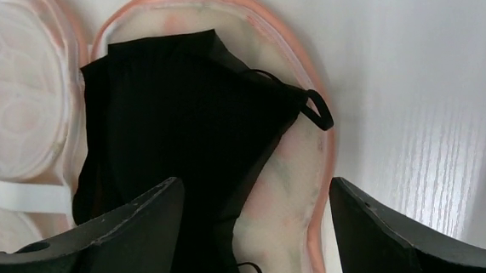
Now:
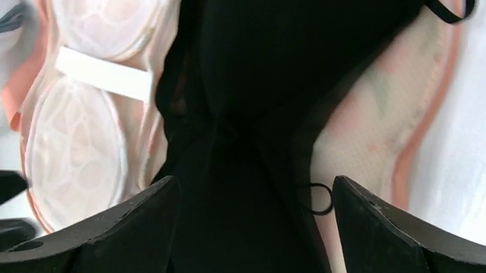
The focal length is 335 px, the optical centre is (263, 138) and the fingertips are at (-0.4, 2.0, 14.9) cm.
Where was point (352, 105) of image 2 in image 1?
[262, 188]
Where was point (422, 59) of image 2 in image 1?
[309, 148]
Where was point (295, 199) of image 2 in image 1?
out of view
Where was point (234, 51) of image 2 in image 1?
[146, 160]
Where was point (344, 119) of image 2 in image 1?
[257, 201]
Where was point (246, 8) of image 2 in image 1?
[149, 122]
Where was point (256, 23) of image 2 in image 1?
[162, 133]
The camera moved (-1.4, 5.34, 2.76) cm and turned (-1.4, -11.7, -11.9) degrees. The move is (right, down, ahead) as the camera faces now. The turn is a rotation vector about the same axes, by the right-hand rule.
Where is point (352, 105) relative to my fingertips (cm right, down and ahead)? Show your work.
In image 1: (262, 188)
Lens distortion: small
With the camera's turn undone = (262, 188) rotated by (1.4, 11.7, 11.9) degrees = (321, 186)
Parallax in y = 186 - 105 = 81 px
Pixels from centre = 186 - 138 = 48 px
Depth = (focal length * move down - pixels from centre * move ahead) / parallax = (335 * 5.34 - 48 * 2.76) / 81 = (1788.9 - 132.48) / 81 = 1656.42 / 81 = 20.4 cm
Right of the camera = (x - centre x) * depth / focal length = (352 - 263) * 20.4 / 335 = 5.4 cm
Down from the camera = (y - centre y) * depth / focal length = (105 - 138) * 20.4 / 335 = -2.0 cm
From the fingertips = (right, down, depth) - fingertips = (5.4, -2.0, 20.4) - (-0.4, 2.0, 14.9) = (5.8, -4.0, 5.5) cm
Is that point where the fingertips would close? no
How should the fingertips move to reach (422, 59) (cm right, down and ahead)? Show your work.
In image 1: (309, 148)
Lens distortion: small
With the camera's turn undone = (309, 148) rotated by (1.4, 11.7, 11.9) degrees = (379, 157)
Parallax in y = 157 - 59 = 98 px
Pixels from centre = 157 - 138 = 19 px
Depth = (focal length * move down - pixels from centre * move ahead) / parallax = (335 * 5.34 - 19 * 2.76) / 98 = (1788.9 - 52.44) / 98 = 1736.46 / 98 = 17.7 cm
Right of the camera = (x - centre x) * depth / focal length = (422 - 263) * 17.7 / 335 = 8.4 cm
Down from the camera = (y - centre y) * depth / focal length = (59 - 138) * 17.7 / 335 = -4.2 cm
From the fingertips = (right, down, depth) - fingertips = (8.4, -4.2, 17.7) - (-0.4, 2.0, 14.9) = (8.8, -6.2, 2.8) cm
Is that point where the fingertips would close? no
